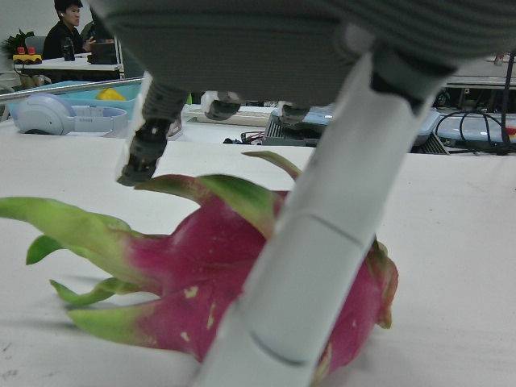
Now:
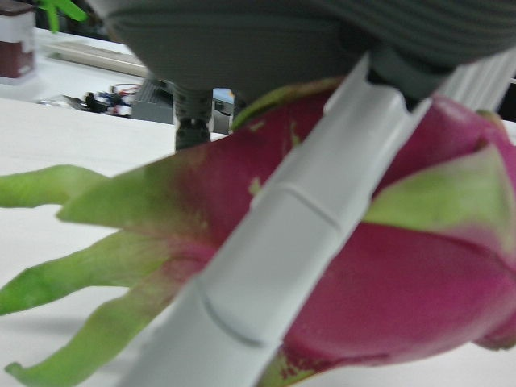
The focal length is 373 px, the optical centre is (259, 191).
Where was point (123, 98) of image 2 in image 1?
[252, 141]
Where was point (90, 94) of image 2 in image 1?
[229, 140]
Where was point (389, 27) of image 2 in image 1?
on the gripper
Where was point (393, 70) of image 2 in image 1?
on the gripper
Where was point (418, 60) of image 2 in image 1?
on the gripper
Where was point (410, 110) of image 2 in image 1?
on the gripper
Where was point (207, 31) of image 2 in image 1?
on the gripper
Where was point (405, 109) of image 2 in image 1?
on the gripper
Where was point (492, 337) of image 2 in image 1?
on the gripper
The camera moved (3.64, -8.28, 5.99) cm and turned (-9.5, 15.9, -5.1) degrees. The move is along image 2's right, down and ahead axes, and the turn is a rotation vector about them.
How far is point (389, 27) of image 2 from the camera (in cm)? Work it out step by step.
Same point in image 1: it moves with the camera, so can't triangulate
Depth ≈ 6.3 cm
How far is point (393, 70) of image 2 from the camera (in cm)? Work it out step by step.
Same point in image 1: it moves with the camera, so can't triangulate
Depth ≈ 6.8 cm
